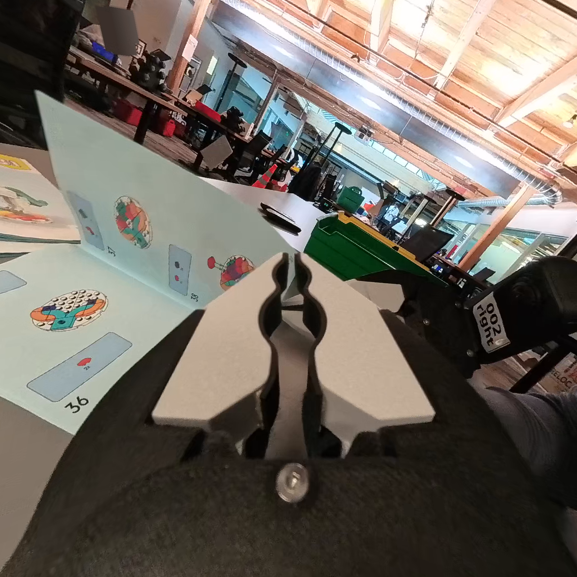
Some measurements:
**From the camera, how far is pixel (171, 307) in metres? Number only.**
0.236

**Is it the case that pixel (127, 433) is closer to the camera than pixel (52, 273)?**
yes

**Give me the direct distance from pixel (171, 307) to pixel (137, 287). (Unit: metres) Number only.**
0.032

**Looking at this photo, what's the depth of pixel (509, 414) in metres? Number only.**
0.286

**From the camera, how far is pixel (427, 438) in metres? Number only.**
0.060

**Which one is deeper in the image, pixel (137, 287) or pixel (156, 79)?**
pixel (156, 79)

